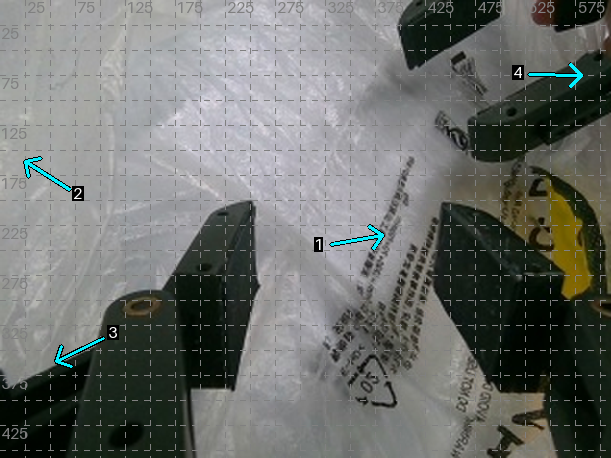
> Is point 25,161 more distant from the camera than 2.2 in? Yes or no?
yes
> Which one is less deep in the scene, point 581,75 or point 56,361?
point 56,361
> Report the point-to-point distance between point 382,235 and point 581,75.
3.2 in
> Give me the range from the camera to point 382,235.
6.1 in
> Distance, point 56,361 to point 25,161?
2.1 in
